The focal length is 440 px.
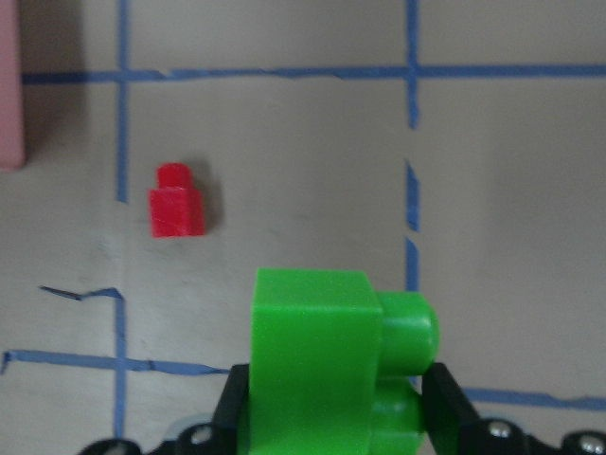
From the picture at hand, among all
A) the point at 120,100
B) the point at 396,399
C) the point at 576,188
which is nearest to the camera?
the point at 396,399

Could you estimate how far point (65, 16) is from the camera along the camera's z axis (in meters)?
0.374

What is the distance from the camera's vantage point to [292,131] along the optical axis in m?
0.349

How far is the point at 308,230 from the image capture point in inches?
13.70

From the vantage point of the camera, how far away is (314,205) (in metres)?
0.347

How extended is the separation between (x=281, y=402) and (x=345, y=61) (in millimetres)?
282

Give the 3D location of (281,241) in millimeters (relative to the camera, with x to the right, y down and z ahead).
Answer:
(-19, 11, 351)

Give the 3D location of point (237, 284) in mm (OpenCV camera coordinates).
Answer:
(-55, 46, 356)

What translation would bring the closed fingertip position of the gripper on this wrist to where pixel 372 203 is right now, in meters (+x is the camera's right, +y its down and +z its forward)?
(0.041, -0.076, 0.180)

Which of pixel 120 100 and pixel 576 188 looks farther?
pixel 120 100

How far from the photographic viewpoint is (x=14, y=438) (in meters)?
0.387

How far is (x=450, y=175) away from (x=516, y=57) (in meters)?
0.099

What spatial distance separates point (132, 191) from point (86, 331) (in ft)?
0.415

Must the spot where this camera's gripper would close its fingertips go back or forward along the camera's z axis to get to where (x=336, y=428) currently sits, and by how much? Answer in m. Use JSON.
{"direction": "back", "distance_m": 0.028}

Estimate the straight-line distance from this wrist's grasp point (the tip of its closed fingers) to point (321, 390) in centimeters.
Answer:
3.3

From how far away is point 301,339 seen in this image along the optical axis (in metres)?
0.126

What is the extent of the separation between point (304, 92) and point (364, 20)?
0.071 meters

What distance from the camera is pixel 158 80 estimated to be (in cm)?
36.4

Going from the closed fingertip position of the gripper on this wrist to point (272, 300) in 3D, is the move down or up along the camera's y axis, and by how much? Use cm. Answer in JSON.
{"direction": "up", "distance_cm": 3.7}

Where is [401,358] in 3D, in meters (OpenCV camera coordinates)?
(0.030, 0.041, 0.137)

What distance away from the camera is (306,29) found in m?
0.346

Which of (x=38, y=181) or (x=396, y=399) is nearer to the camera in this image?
(x=396, y=399)

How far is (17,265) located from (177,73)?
219 millimetres

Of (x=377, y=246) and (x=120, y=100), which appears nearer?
(x=377, y=246)

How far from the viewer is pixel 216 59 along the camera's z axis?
0.357m

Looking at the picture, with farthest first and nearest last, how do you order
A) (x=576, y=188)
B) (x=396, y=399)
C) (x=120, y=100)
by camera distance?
(x=120, y=100), (x=576, y=188), (x=396, y=399)

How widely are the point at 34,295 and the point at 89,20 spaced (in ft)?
0.790
